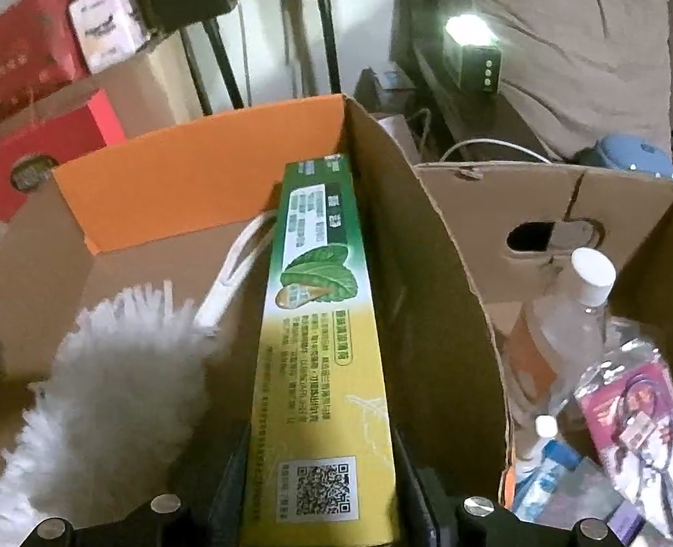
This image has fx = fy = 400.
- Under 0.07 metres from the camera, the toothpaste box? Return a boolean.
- false
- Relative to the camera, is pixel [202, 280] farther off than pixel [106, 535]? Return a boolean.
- true
